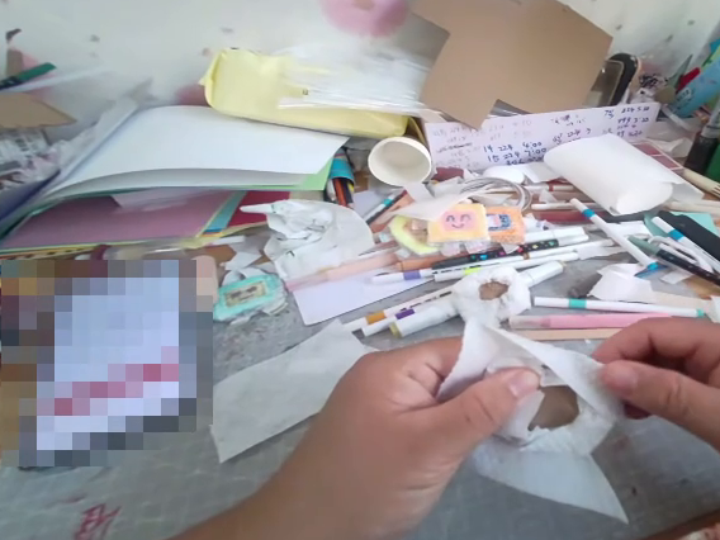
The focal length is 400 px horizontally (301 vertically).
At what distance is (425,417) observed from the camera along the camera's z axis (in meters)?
0.163

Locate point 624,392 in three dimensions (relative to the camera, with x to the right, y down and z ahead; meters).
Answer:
(0.098, 0.066, 0.143)

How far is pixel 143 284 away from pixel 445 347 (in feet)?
0.953

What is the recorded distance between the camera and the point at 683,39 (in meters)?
0.396

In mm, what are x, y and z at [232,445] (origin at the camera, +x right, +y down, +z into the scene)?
(-59, 126, 298)

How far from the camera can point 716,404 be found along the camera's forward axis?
0.117m

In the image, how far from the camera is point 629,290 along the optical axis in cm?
27.6

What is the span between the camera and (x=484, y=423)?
0.158 metres

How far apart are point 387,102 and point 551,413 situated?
1.312ft

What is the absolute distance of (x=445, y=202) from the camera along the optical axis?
34.9 centimetres

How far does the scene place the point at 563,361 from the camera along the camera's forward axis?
0.523 ft

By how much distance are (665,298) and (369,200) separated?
341 millimetres

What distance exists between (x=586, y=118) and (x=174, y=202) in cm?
47.9

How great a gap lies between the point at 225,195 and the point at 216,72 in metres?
0.165

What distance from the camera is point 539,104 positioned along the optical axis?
413 millimetres

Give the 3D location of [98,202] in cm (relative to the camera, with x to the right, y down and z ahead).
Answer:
(-24.3, -9.9, 52.5)

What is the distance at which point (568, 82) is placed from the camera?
40.6cm
